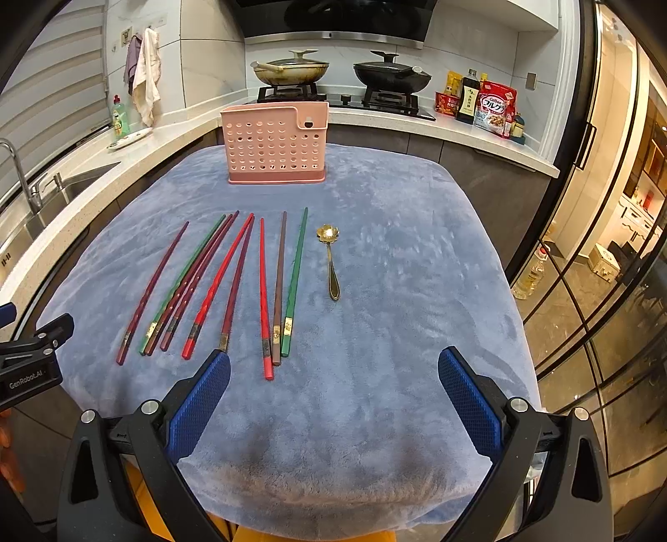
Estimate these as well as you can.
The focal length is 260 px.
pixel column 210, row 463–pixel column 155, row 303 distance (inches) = 7
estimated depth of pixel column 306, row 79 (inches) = 31
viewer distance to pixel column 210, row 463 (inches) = 6
